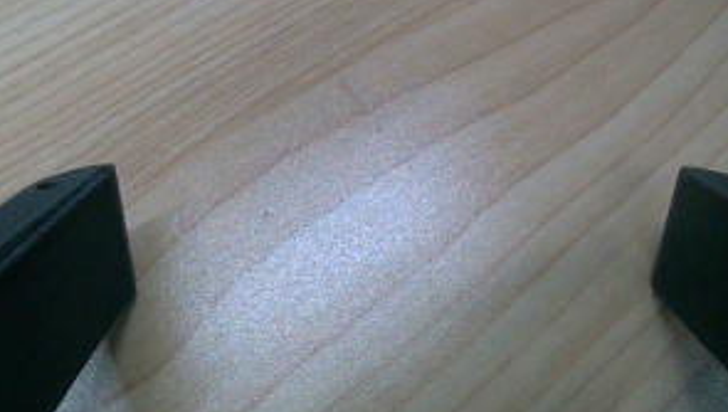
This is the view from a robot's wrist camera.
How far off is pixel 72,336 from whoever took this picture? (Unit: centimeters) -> 7.0 centimeters
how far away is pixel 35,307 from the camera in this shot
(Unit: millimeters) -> 63 millimeters
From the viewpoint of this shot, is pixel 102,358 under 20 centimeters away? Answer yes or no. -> Yes
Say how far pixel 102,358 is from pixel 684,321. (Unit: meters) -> 0.097 meters
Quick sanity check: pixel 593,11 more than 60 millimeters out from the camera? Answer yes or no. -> Yes
